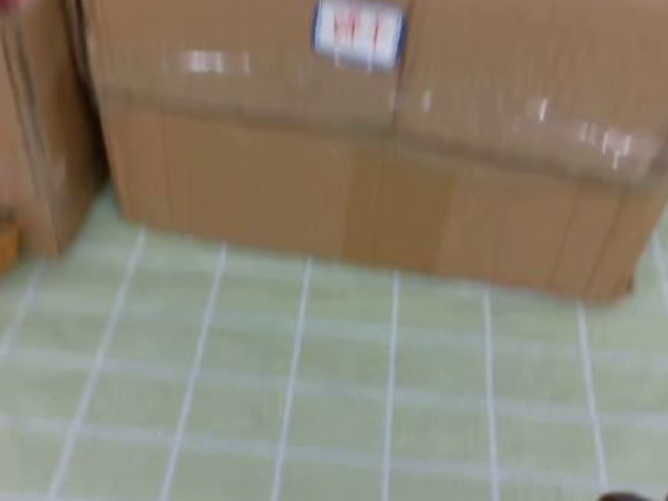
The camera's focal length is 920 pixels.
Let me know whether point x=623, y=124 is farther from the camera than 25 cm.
yep
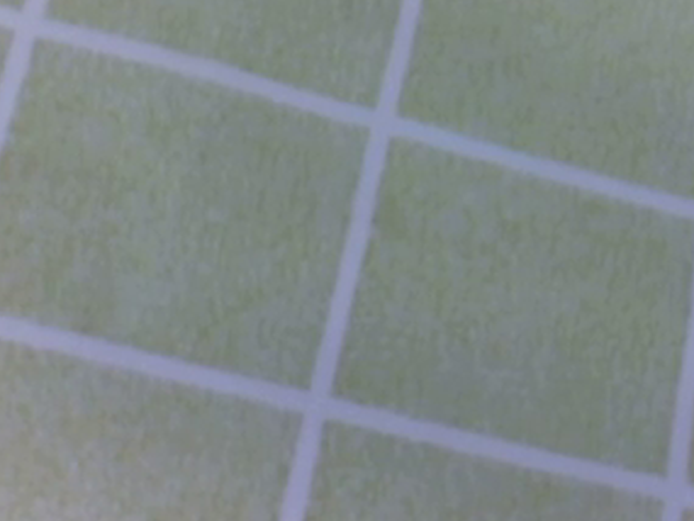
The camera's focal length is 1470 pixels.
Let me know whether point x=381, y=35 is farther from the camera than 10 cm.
yep
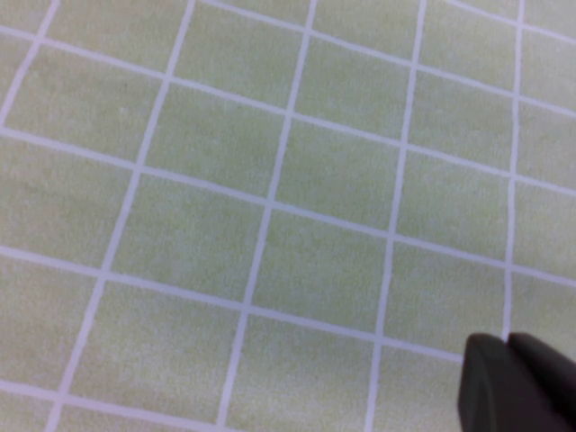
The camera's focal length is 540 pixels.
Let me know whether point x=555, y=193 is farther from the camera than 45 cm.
nope
